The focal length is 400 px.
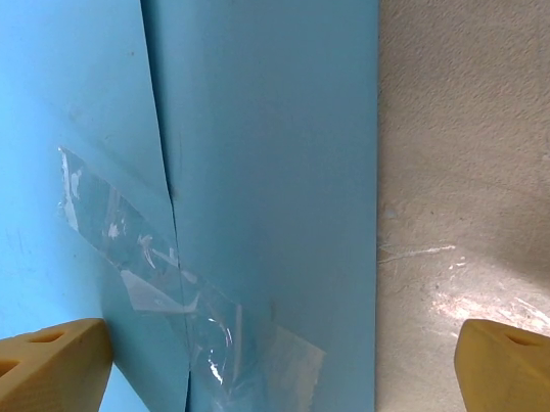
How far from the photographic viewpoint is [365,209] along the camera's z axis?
4.79 inches

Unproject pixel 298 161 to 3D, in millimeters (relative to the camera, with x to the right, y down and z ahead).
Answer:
(7, -13, 119)

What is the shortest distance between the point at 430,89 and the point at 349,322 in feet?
0.246

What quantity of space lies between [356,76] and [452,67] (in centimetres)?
2.5

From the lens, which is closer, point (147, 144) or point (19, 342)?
point (19, 342)

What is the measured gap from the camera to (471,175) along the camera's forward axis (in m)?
0.105

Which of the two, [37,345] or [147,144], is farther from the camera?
[147,144]

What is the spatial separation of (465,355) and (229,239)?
0.220 feet

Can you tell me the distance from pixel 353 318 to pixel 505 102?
0.077 m

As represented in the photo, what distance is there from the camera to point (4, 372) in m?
0.075

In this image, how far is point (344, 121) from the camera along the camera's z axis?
0.377 feet

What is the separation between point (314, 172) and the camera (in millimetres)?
120

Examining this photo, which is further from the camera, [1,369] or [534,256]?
[534,256]

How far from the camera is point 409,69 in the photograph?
4.18 inches

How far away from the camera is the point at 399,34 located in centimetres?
10.5

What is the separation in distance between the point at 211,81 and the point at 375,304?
87 millimetres

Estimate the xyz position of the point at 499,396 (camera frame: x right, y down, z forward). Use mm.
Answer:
(43, 37, 78)

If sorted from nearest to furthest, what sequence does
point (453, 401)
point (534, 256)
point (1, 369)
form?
point (1, 369)
point (534, 256)
point (453, 401)

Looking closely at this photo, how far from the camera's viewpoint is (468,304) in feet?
0.381

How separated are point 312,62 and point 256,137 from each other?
0.086 ft

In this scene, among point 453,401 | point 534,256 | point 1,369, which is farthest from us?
point 453,401

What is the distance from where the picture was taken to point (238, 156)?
11.5cm

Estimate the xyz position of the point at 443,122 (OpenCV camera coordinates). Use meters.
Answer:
(0.045, -0.022, 0.105)
